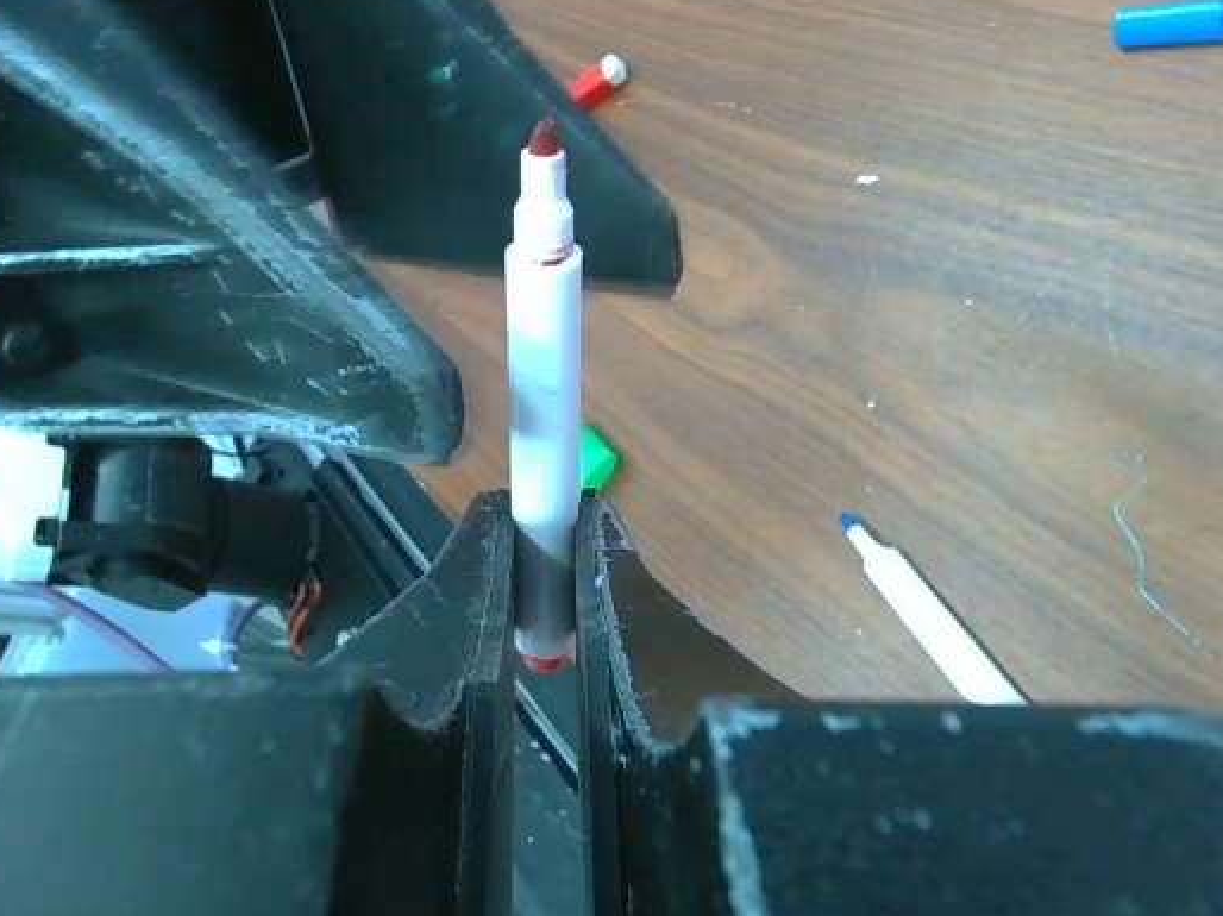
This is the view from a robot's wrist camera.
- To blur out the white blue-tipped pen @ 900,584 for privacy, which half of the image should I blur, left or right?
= right
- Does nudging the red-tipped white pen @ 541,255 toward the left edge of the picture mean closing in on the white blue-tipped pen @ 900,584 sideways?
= no
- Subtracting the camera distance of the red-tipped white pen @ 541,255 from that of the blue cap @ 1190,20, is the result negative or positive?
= positive
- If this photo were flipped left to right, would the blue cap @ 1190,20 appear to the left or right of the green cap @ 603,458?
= left
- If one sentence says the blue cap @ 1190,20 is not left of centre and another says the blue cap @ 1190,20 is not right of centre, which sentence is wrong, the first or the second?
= the second
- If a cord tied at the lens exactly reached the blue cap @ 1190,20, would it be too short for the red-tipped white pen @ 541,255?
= no
